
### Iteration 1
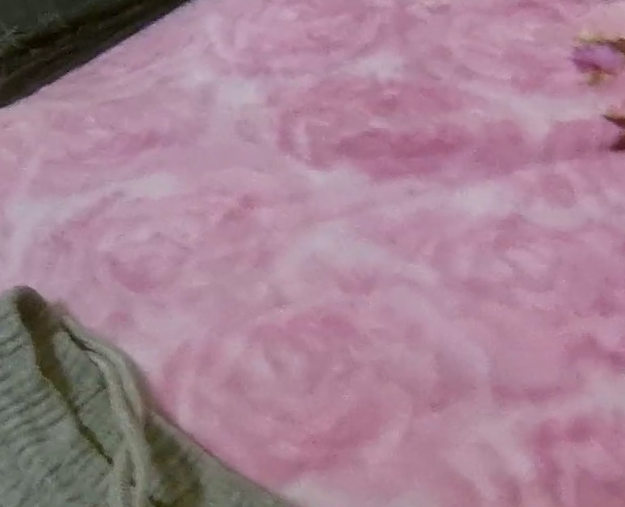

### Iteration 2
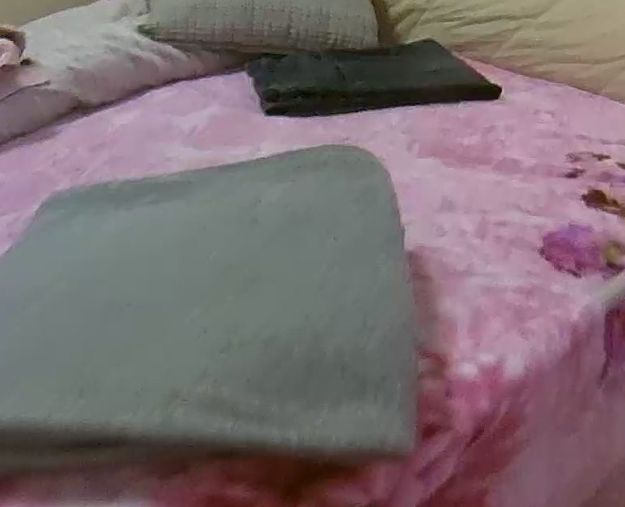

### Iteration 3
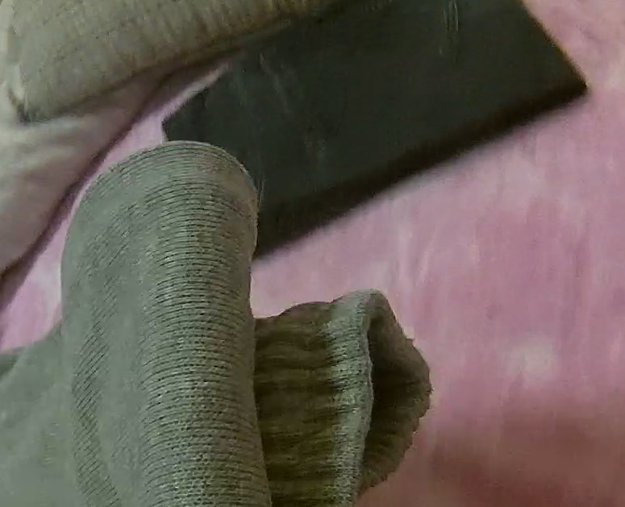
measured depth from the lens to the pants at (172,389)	9.9 cm
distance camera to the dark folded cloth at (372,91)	47.0 cm
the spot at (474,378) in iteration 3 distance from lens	33.3 cm
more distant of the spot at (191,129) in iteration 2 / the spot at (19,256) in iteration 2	the spot at (191,129) in iteration 2
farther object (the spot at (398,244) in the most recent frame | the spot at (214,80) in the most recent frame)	the spot at (214,80) in the most recent frame
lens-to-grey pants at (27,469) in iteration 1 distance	21.2 cm
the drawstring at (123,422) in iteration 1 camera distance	22.2 cm
